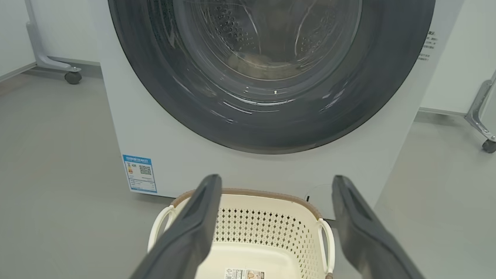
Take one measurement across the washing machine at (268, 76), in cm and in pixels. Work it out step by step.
True size ≈ 59.0 cm
Edges: (103, 76), (431, 76)
Apparent size = 431 - 103 = 328 px
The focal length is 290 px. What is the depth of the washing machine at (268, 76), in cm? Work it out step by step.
Depth = focal length · true size / apparent size = 290 · 59.0 / 328 = 52.2 cm
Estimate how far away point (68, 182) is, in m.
0.76
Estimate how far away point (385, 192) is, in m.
0.85
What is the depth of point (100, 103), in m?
1.14
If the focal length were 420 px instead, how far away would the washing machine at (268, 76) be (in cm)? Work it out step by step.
Depth = focal length · true size / apparent size = 420 · 59.0 / 328 = 75.5 cm
